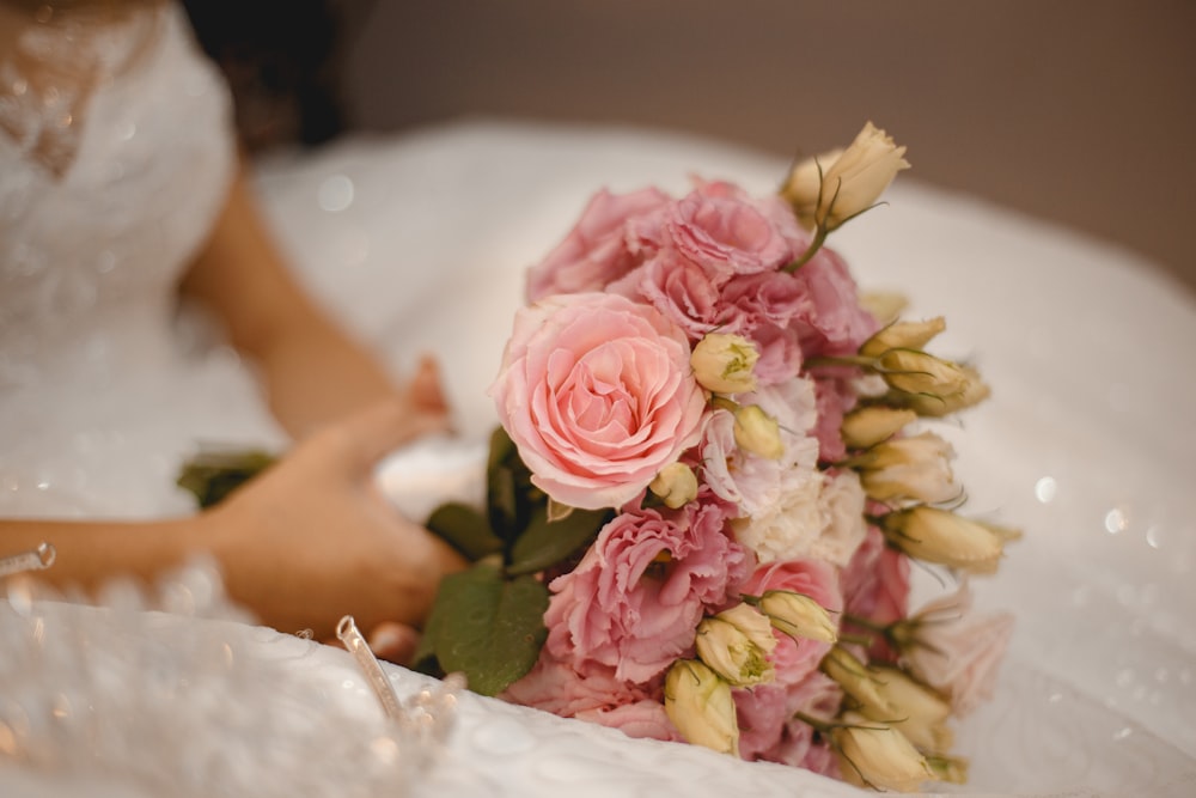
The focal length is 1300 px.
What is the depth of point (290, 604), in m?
0.581
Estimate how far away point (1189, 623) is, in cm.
65.0
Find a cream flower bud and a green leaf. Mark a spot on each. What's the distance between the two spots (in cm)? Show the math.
Cream flower bud: at (945, 538), depth ≈ 48.9 cm
Green leaf: at (488, 626), depth ≈ 50.1 cm
Offset in the image plane ≈ 17.7 cm
Depth offset = 50.1 - 48.9 = 1.2 cm
Straight-line distance = sqrt(offset in the image plane^2 + depth offset^2) = sqrt(17.7^2 + 1.2^2) = 17.7 cm
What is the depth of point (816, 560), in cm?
48.1
